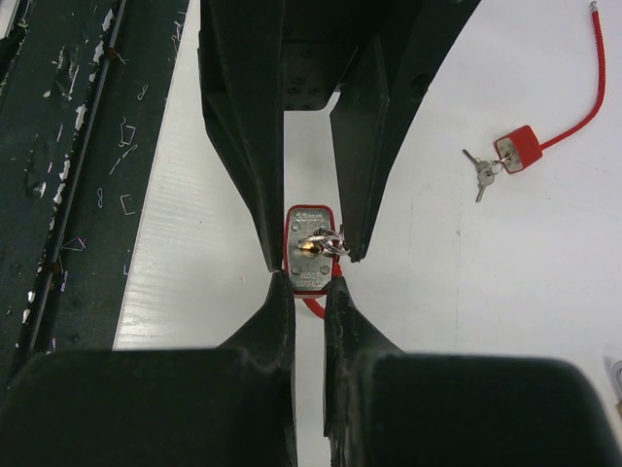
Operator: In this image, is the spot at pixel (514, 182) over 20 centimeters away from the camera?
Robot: Yep.
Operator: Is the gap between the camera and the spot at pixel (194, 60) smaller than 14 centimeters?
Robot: Nope.
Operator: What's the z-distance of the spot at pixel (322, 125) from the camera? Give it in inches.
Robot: 11.2
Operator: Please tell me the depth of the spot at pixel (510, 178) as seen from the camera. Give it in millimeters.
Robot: 342
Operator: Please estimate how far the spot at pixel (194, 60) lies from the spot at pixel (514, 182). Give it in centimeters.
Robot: 28.6
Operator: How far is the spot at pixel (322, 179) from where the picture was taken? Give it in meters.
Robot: 0.278
